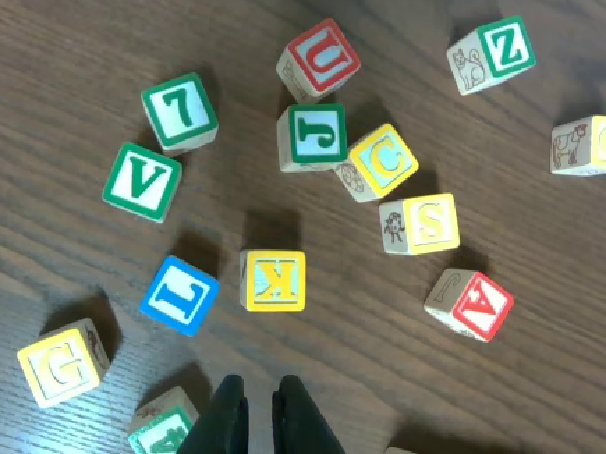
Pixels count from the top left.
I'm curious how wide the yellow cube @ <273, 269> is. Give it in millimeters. Best guess: 32mm.
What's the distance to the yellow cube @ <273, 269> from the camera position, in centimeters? That's 22.7cm.
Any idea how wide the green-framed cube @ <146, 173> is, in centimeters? That'd be about 3.1cm.
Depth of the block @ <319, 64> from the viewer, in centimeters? That's 23.2cm.
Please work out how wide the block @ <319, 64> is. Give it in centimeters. I'd estimate 3.9cm.
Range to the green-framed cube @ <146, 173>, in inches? I'd estimate 8.6in.
